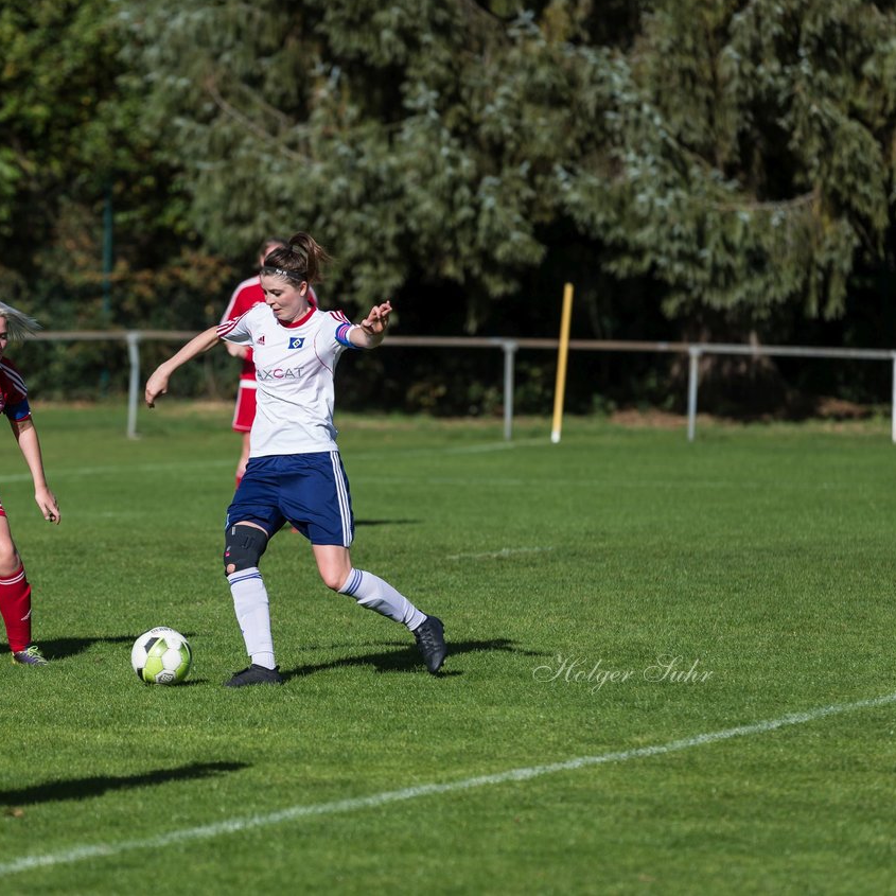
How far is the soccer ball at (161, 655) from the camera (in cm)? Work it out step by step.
Edge pixels: (130, 655), (192, 655)
Physical size ≈ 26.3 cm
Size in pixels = 192 − 130 = 62 px
Focal length ≈ 4050 px
Distance = focal length × physical size / size in pixels = 4050 × 26.3 / 62 = 1718.0 cm
